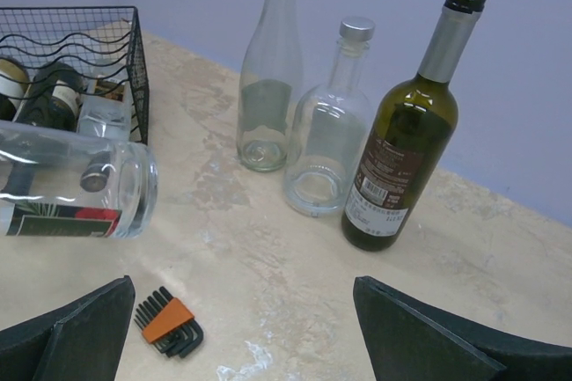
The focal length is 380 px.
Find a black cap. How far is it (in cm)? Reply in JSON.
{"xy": [466, 0], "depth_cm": 28.9}
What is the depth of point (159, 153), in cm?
58.4
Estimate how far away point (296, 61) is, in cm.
46.7
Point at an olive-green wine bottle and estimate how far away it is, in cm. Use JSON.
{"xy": [414, 123], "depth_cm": 34.7}
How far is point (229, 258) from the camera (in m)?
0.456
